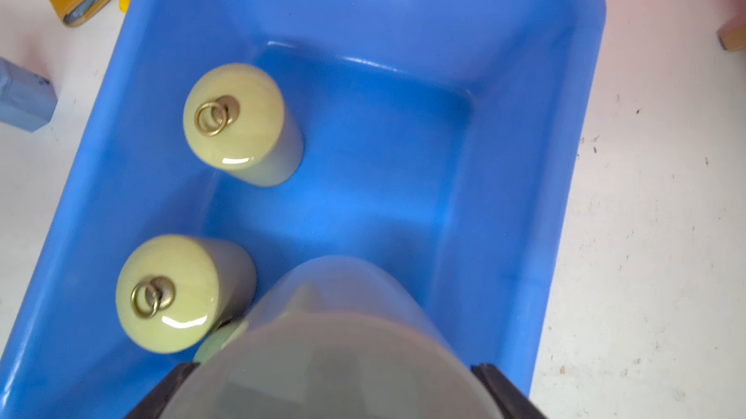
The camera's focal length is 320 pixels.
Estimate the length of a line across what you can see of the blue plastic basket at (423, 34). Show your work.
Actual span ~ 31.5 cm
Edges: (71, 172), (553, 270)
Apparent span = sqrt((553 - 71)**2 + (270 - 172)**2) = 492 px
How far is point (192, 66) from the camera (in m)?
0.28
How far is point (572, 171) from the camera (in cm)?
18.4
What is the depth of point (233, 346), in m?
0.06
